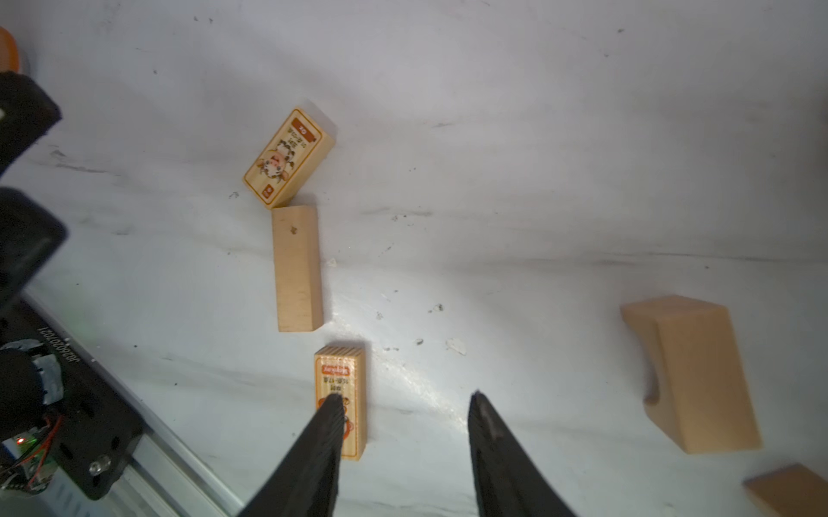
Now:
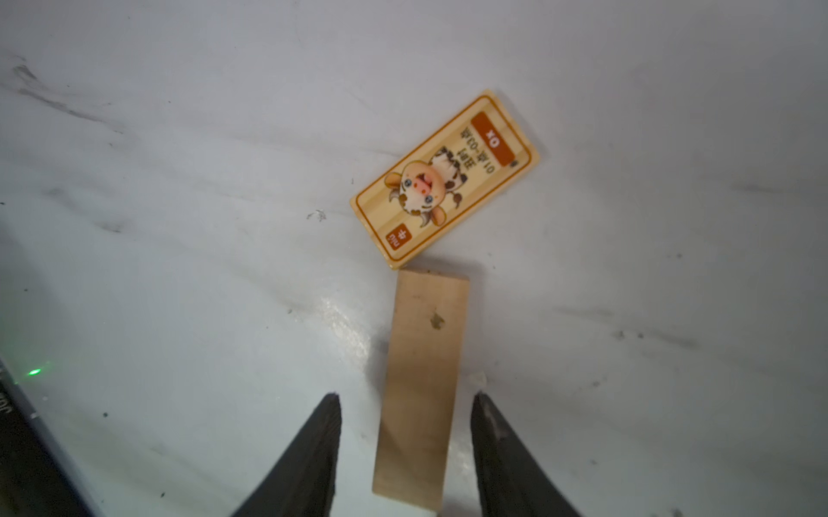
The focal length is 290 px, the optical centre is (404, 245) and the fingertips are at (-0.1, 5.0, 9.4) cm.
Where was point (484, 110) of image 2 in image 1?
[296, 117]
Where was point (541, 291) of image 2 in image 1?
[353, 205]
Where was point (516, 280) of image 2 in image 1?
[340, 202]
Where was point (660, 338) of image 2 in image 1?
[414, 214]
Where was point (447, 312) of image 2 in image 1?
[297, 224]
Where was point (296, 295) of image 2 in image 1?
[231, 243]
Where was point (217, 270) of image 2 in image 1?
[184, 240]
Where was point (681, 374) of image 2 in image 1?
[428, 231]
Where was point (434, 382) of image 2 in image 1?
[298, 262]
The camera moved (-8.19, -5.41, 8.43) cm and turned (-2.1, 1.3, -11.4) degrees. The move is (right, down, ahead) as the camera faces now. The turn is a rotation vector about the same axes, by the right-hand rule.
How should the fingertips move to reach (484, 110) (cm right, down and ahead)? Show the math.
Match in image 1: (296, 117)
Lens distortion: small
Without the rotation = (296, 117) rotated by (2.1, -1.3, 11.4) degrees = (316, 83)
Disparity in x = 316 - 484 = -168 px
Pixels from centre = 316 - 404 = -88 px
Depth = (focal length * move right - pixels from centre * move ahead) / disparity = (290 * (-8.19) - (-88) * 8.43) / (-168) = (-2375.1 - (-741.84)) / (-168) = -1633.26 / (-168) = 9.7 cm
Right of the camera ≈ 2.7 cm
Down from the camera ≈ -4.2 cm
From the fingertips = (right, down, depth) - fingertips = (2.7, -4.2, 9.7) - (-0.1, 5.0, 9.4) = (2.8, -9.2, 0.3) cm
Is that point where the fingertips would close? no
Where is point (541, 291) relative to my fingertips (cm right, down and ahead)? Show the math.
Match in image 1: (353, 205)
Lens distortion: small
Without the rotation = (353, 205) rotated by (2.1, -1.3, 11.4) degrees = (356, 184)
Disparity in x = 356 - 541 = -185 px
Pixels from centre = 356 - 404 = -48 px
Depth = (focal length * move right - pixels from centre * move ahead) / disparity = (290 * (-8.19) - (-48) * 8.43) / (-185) = (-2375.1 - (-404.64)) / (-185) = -1970.46 / (-185) = 10.7 cm
Right of the camera = (x - centre x) * depth / focal length = (541 - 404) * 10.7 / 290 = 5.1 cm
Down from the camera = (y - centre y) * depth / focal length = (291 - 245) * 10.7 / 290 = 1.7 cm
From the fingertips = (right, down, depth) - fingertips = (5.1, 1.7, 10.7) - (-0.1, 5.0, 9.4) = (5.2, -3.3, 1.3) cm
Is that point where the fingertips would close? no
